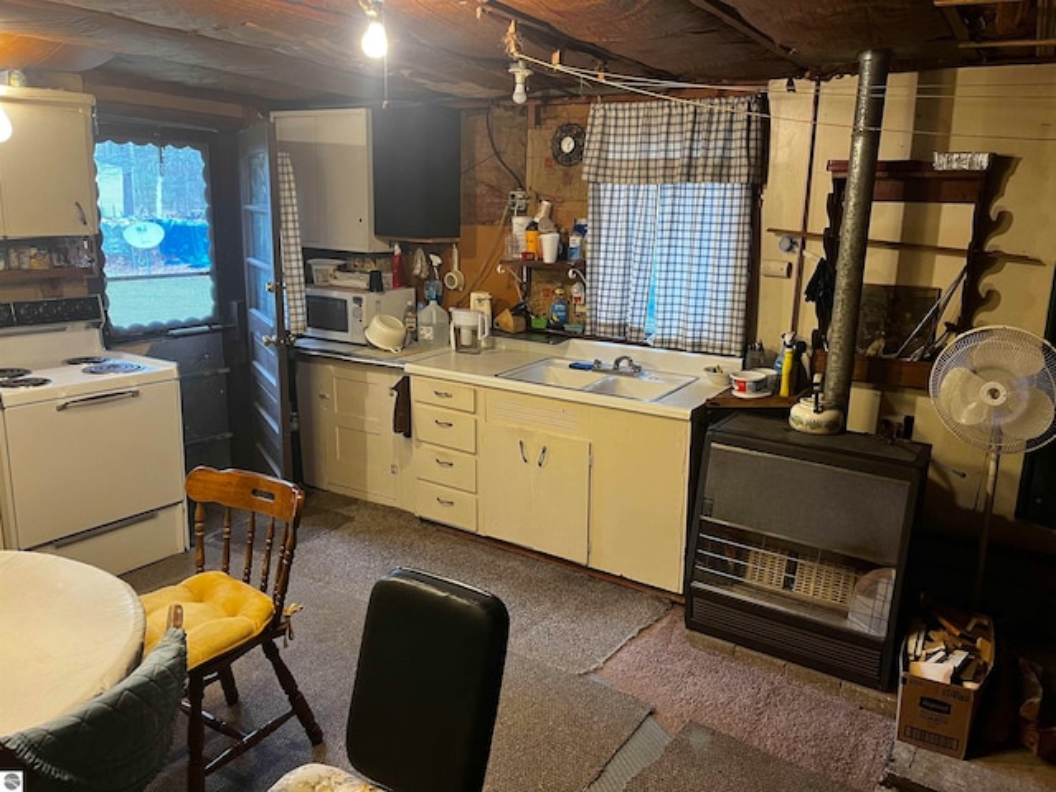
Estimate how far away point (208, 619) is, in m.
2.36
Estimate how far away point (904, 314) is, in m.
3.32
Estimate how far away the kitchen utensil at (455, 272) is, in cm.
459.8
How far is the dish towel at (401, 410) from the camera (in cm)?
406.6
